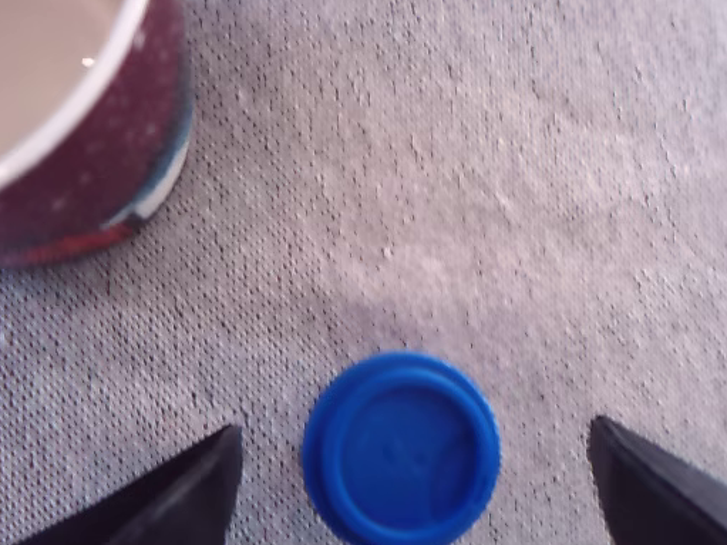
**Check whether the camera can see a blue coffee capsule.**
Yes

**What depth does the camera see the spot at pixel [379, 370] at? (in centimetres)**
Its depth is about 11.5 centimetres.

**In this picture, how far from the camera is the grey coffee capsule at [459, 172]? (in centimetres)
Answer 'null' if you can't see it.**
null

